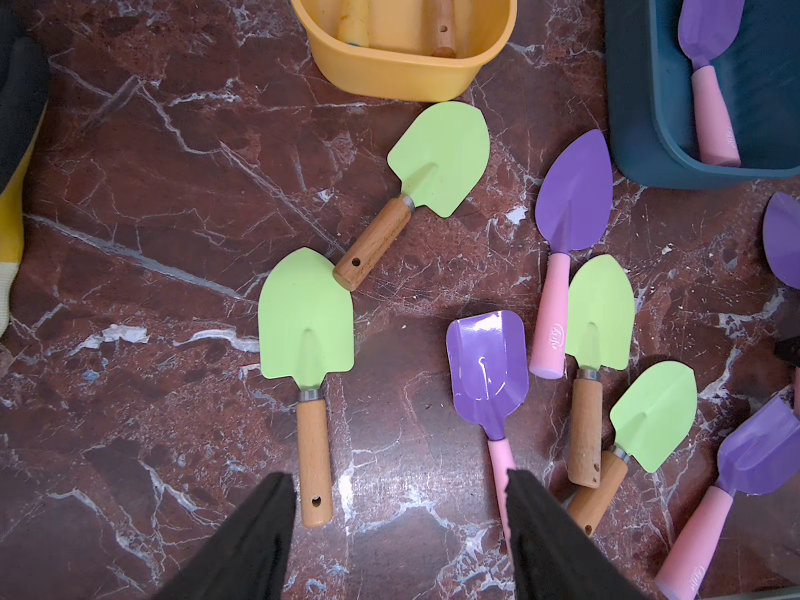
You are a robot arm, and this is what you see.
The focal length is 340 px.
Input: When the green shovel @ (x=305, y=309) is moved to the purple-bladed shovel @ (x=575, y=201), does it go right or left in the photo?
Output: right
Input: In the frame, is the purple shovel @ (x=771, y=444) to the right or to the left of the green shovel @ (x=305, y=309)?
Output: right
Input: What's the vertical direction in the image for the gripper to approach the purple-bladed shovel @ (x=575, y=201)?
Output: up
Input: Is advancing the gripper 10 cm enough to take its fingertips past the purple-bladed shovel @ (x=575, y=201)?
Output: No.
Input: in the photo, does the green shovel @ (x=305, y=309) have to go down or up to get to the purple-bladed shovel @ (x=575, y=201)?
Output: up
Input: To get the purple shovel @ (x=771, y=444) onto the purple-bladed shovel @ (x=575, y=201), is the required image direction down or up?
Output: up
